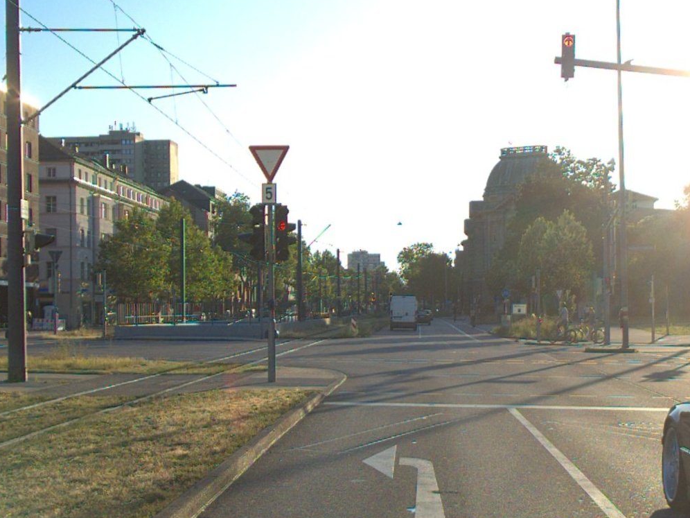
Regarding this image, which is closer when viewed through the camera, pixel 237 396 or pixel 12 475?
pixel 12 475

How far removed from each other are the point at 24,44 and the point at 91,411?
369 inches

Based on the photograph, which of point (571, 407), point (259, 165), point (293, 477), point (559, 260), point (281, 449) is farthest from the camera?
point (559, 260)

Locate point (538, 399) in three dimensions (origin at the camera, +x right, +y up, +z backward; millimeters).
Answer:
(3324, -2294, -19016)

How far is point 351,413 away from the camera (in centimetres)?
1613

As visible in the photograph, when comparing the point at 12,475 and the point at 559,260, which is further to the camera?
the point at 559,260

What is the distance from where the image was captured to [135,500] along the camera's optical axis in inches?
332

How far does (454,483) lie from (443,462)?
1455 millimetres

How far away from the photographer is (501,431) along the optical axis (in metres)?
13.8

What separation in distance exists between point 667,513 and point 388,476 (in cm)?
276

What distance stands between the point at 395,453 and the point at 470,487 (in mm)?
2194

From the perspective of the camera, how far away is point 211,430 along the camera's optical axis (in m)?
13.0

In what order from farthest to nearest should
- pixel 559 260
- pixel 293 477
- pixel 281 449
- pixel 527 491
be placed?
pixel 559 260 → pixel 281 449 → pixel 293 477 → pixel 527 491

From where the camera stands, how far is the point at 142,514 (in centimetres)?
770

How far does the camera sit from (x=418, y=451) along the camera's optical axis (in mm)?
11706

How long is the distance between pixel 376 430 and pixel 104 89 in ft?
40.7

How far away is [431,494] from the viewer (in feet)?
29.8

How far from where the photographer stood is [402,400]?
60.8 ft

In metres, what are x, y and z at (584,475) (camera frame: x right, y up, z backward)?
(2.17, -1.88, -10.00)

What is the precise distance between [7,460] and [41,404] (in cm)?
816

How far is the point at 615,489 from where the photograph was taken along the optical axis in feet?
30.6

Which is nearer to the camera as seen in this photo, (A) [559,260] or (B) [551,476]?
(B) [551,476]

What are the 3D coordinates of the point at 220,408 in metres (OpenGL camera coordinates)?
(-1.79, -2.05, -16.27)
